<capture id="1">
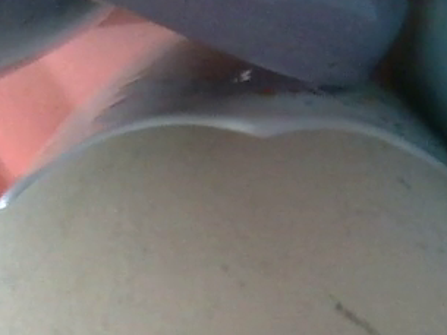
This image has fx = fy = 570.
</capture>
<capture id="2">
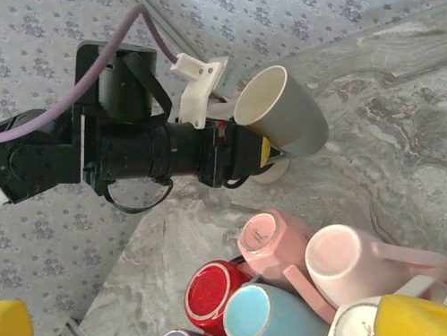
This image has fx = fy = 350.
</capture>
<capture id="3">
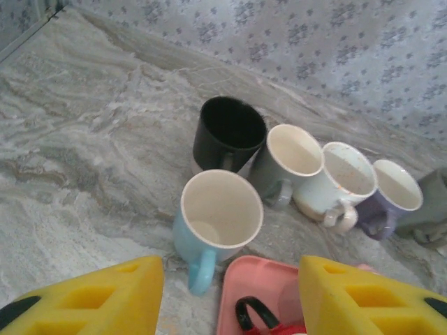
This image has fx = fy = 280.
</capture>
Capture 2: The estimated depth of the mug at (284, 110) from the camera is 37.9 centimetres.
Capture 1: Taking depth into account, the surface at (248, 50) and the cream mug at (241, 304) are 2.7 centimetres apart.
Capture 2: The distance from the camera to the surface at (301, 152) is 42.9 centimetres.
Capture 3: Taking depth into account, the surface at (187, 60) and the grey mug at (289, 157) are 31.2 centimetres apart.
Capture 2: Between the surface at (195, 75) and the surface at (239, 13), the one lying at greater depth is the surface at (239, 13).
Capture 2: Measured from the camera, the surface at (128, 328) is 60.0 centimetres away.
